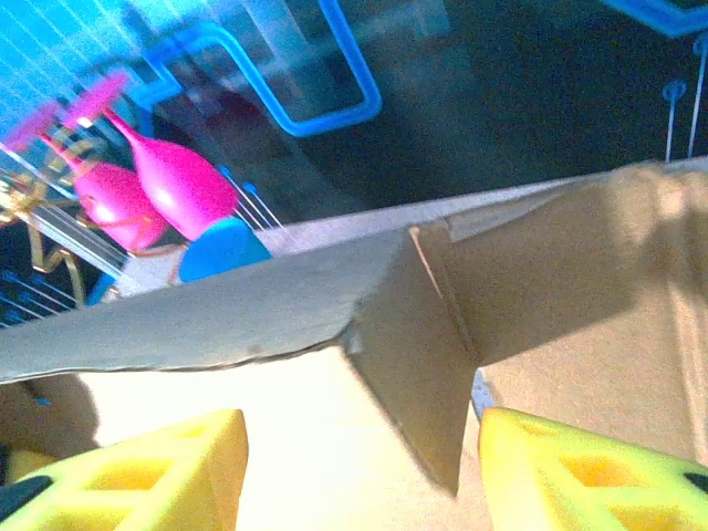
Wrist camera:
Question: State whether the blue cup appears left or right of the gripper.
Answer: Left.

Question: What distance separates the blue cup from the camera?
Answer: Around 42.8 cm.

